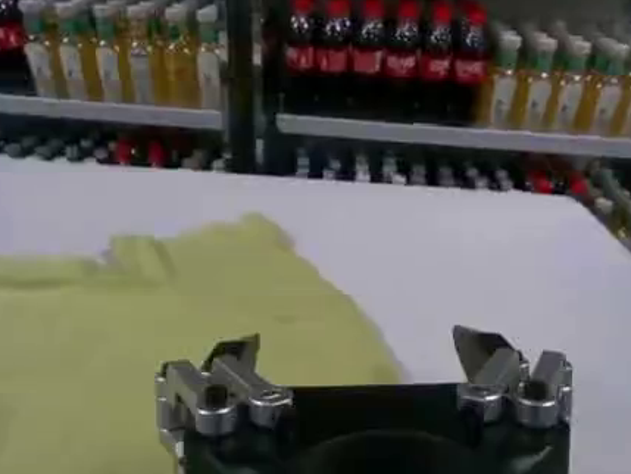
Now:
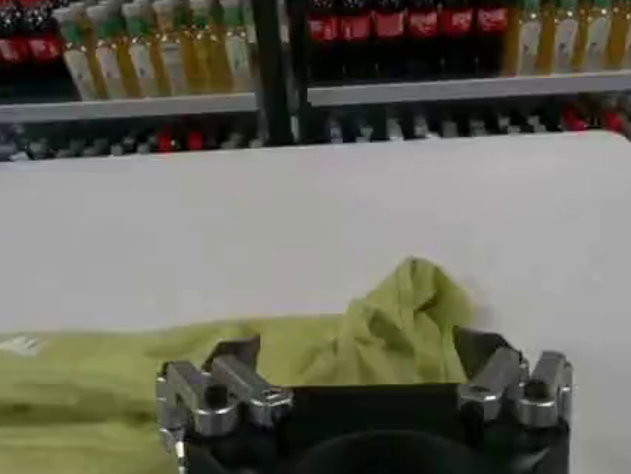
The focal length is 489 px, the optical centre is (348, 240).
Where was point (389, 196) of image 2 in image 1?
[331, 240]
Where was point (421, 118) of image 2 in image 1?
[390, 158]
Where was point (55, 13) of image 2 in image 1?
[20, 3]
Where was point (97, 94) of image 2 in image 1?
[56, 92]
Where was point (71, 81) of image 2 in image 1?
[29, 75]
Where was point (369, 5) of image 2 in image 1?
[348, 40]
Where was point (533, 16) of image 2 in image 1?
[508, 73]
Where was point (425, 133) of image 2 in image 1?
[393, 173]
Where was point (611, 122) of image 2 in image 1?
[575, 186]
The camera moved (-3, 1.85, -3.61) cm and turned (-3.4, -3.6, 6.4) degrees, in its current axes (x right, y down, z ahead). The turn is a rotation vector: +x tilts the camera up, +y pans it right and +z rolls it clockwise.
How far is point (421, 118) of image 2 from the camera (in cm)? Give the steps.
Match in image 1: (390, 158)
Lens distortion: small
With the camera's turn undone = (390, 158) rotated by (3.4, 3.6, -6.4) degrees = (411, 121)
Shift in x = 411 - 421 = -10 px
Pixels from centre = 411 - 348 = 63 px
Depth = (focal length * move right - pixels from centre * move ahead) / shift = (489 * (-3) - 63 * (-3.61)) / (-10) = (-1467 - (-227.43)) / (-10) = -1239.57 / (-10) = 124.0 cm
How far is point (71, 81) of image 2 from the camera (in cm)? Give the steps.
Match in image 1: (29, 75)
Lens distortion: small
With the camera's turn undone = (29, 75) rotated by (3.4, 3.6, -6.4) degrees = (48, 84)
Shift in x = 48 - 71 = -23 px
Pixels from centre = 48 - 348 = -300 px
Depth = (focal length * move right - pixels from centre * move ahead) / shift = (489 * (-3) - (-300) * (-3.61)) / (-23) = (-1467 - 1083) / (-23) = -2550 / (-23) = 110.9 cm
